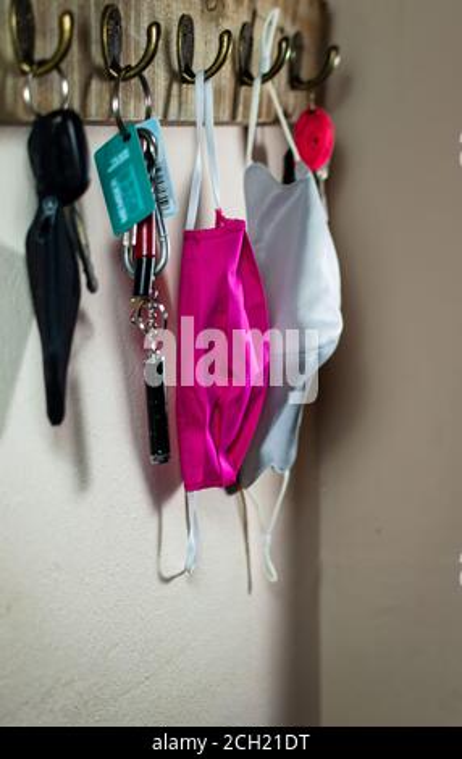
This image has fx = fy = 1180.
Q1. From where this photo was taken, how far away is the pink face mask @ (230, 315)?
A) 133.8 cm
B) 75.2 cm
A1. B

Q2. Let me know the depth of the mask ear loop @ (272, 89).
A) 80.8 cm
B) 115.9 cm
C) 166.5 cm
D) 239.1 cm
A2. A

Q3. Need the teal key tag @ (125, 181)'s length.
A) 12.1 cm
B) 26.5 cm
C) 5.5 cm
A3. C

Q4. Measure the white face mask @ (288, 286) for me, longest side.
A) 21.6 cm
B) 37.3 cm
A4. B

